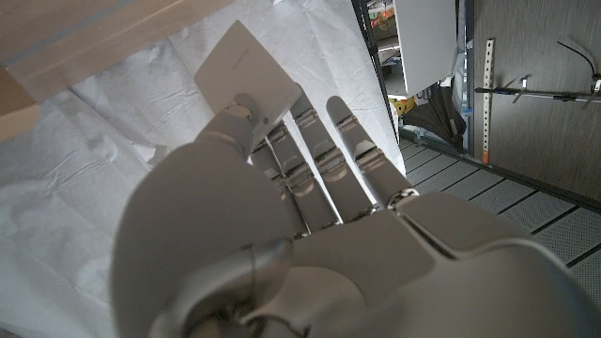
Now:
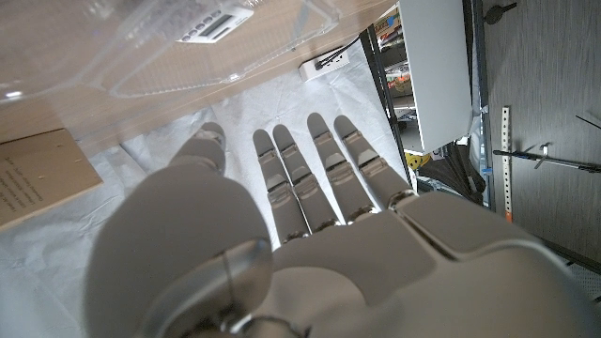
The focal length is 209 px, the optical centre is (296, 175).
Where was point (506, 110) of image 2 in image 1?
[490, 43]
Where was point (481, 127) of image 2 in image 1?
[465, 64]
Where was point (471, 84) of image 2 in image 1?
[458, 16]
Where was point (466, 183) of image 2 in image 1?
[448, 127]
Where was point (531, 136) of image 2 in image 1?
[513, 69]
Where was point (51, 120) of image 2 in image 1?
out of view
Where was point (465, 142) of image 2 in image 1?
[448, 83]
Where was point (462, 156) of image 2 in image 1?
[445, 99]
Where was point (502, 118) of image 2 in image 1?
[486, 53]
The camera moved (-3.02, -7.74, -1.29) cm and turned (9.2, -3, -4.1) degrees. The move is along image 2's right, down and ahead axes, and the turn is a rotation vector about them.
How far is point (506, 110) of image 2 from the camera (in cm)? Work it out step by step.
Same point in image 1: (490, 43)
Lens distortion: small, but non-square pixels can throw off triangulation
Depth ≈ 151.5 cm
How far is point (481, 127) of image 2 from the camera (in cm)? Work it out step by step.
Same point in image 1: (465, 64)
Lens distortion: small, but non-square pixels can throw off triangulation
Depth ≈ 172.6 cm
